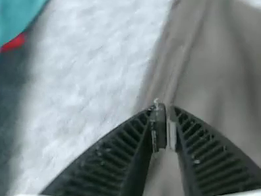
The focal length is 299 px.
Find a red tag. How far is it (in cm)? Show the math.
Position in the image: (13, 43)
Endpoints: (2, 52), (24, 37)
Size in the image = √((24 - 2)² + (52 - 37)²) = 27 px
True size ≈ 1.9 cm
Depth = focal length × true size / size in the image = 299 × 1.9 / 27 = 21.0 cm
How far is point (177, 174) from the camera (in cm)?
20.7
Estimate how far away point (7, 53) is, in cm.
20.0
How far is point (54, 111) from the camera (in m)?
0.20
